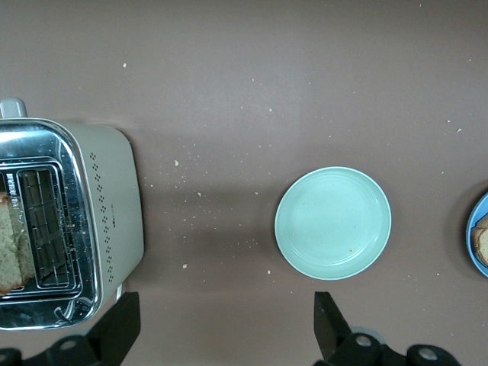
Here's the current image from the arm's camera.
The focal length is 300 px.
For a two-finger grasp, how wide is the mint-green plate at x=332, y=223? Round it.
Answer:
~8 inches
